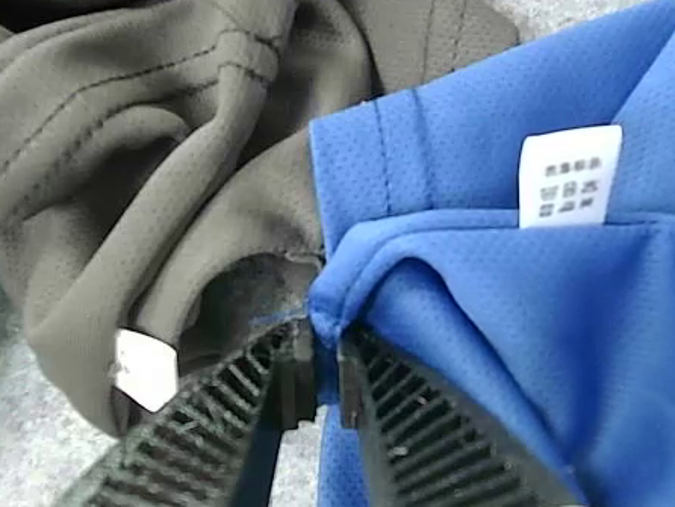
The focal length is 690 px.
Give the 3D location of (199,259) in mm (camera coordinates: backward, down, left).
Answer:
(-114, 1, 23)

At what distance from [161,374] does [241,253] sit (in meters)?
0.03

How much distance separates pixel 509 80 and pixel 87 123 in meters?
0.07

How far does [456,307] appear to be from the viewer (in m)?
0.11

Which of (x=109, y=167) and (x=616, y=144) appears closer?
(x=616, y=144)

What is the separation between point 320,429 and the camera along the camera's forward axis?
0.14 metres

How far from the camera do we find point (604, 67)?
0.11 meters

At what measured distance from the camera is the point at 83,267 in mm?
121

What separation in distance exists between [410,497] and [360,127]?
0.06 meters

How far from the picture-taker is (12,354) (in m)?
0.16

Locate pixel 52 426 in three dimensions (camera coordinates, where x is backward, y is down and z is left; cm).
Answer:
(-15.3, 3.7, 6.2)

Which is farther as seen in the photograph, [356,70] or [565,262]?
[356,70]

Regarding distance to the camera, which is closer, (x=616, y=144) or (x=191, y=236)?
(x=616, y=144)

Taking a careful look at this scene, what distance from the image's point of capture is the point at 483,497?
81mm

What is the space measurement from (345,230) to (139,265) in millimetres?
35

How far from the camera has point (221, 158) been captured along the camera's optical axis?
11.6 centimetres

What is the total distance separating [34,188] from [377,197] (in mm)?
57

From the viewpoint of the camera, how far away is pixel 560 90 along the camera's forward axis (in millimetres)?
111

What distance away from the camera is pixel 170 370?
4.65 inches

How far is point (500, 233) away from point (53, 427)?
0.352 feet

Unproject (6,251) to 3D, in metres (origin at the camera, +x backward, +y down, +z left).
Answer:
(-0.127, 0.000, 0.060)
